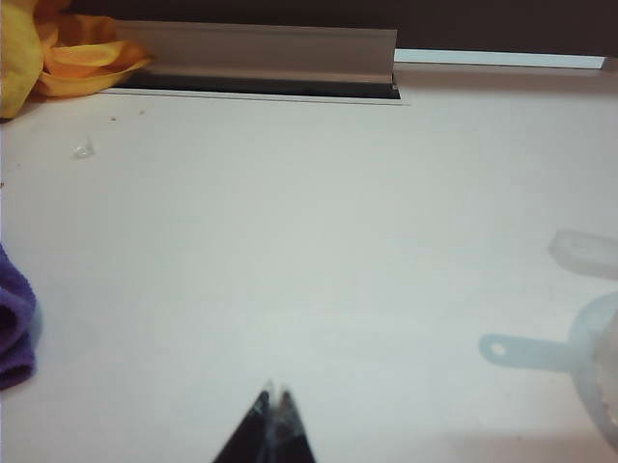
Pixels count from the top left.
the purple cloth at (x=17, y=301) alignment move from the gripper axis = Left: 0.147 meters, down: 0.062 meters
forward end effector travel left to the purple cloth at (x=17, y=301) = 0.116 meters
